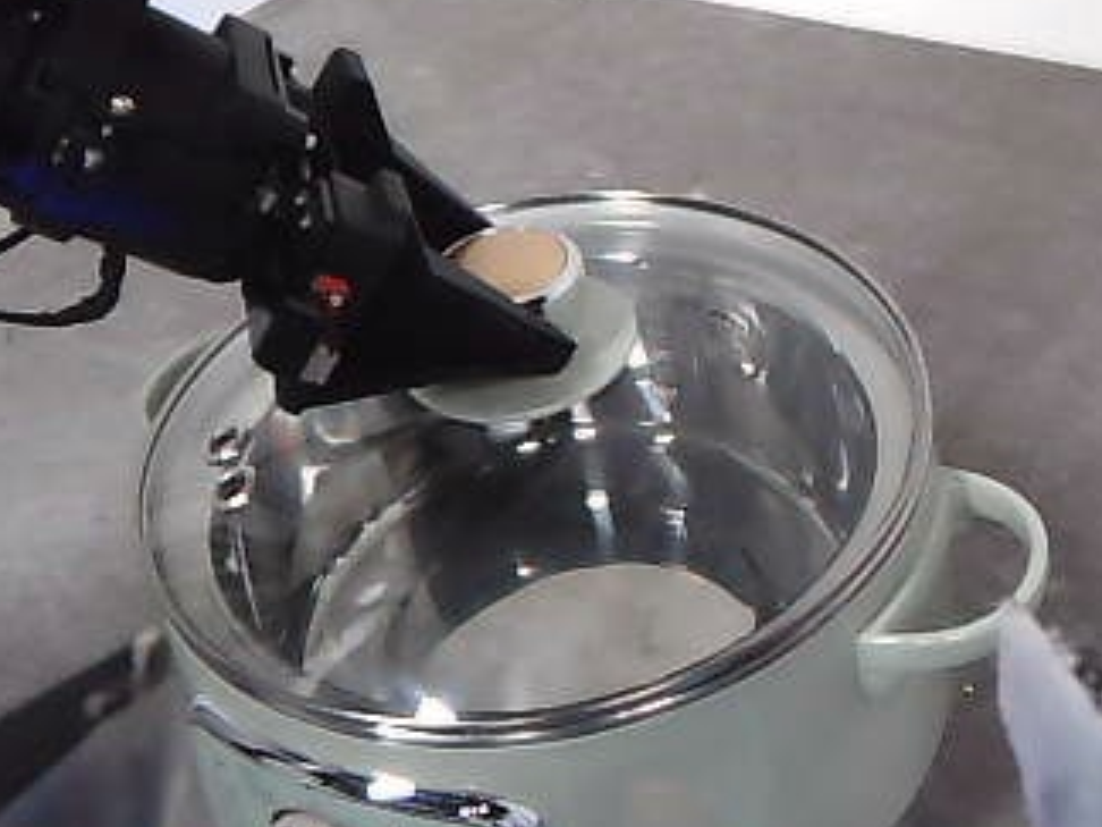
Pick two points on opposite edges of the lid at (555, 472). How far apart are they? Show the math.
Real size ≈ 22.8 cm
Edge pixels: (193, 643), (895, 313)
Apparent size = √((895 − 193)² + (643 − 313)²) = 776 px
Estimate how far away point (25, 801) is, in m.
0.098
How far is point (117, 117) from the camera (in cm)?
35.6
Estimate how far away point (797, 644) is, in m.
0.390
